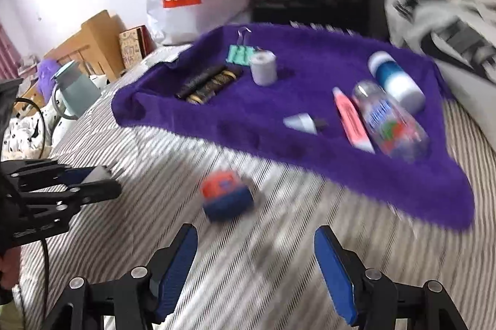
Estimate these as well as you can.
- viewer distance to the kettle at pixel (75, 90): 479 mm
- required jaw opening for the small blue-lidded jar at pixel (227, 196): 36 mm
- closest to lens, the pink tube at pixel (352, 123) or the small blue-lidded jar at pixel (227, 196): the small blue-lidded jar
- spatial distance the small blue-lidded jar at pixel (227, 196) to the kettle at pixel (75, 90): 659 mm
